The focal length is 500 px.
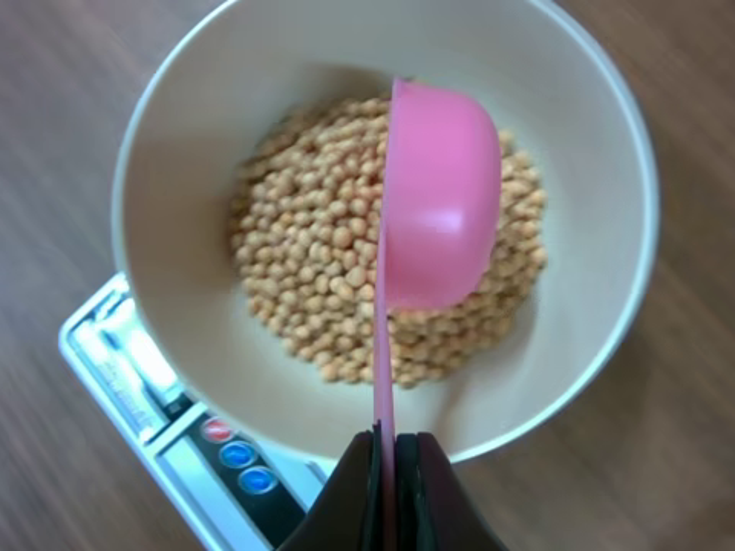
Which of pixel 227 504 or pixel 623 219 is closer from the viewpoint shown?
pixel 623 219

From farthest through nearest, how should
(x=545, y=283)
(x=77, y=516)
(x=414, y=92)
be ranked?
(x=77, y=516)
(x=545, y=283)
(x=414, y=92)

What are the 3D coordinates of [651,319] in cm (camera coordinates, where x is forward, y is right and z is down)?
(23.9, 14.2, 2.2)

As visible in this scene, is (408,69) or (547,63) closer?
(547,63)

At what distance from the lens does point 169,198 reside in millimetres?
178

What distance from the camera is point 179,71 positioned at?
16.9cm

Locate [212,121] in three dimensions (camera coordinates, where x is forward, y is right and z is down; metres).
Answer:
(0.188, -0.058, -0.057)

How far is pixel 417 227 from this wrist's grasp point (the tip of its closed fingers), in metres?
0.059

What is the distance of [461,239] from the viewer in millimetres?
132

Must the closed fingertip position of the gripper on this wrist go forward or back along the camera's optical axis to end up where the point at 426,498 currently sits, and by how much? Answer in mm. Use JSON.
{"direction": "back", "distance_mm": 28}

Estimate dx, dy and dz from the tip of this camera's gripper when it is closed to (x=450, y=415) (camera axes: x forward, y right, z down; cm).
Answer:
(7.7, 2.4, 1.4)

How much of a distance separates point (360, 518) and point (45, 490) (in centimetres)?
25.1

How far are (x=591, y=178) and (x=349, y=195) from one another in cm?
9.2

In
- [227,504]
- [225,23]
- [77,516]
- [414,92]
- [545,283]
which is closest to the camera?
[414,92]

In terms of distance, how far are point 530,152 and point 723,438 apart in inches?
6.58

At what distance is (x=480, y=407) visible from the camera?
0.539 ft

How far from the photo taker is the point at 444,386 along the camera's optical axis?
192 millimetres

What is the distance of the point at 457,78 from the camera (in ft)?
0.673

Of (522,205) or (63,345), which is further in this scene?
(63,345)

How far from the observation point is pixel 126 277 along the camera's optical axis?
153mm

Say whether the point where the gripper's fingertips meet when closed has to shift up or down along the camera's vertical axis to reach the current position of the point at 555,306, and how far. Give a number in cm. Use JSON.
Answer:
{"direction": "up", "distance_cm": 2.3}

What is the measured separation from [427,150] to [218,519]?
0.188 metres

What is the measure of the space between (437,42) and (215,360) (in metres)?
0.145

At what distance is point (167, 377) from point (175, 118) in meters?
0.120

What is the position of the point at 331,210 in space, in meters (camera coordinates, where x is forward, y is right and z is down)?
(0.201, -0.014, -0.026)

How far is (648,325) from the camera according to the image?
9.38 inches

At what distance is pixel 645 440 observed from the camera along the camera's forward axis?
0.752 feet
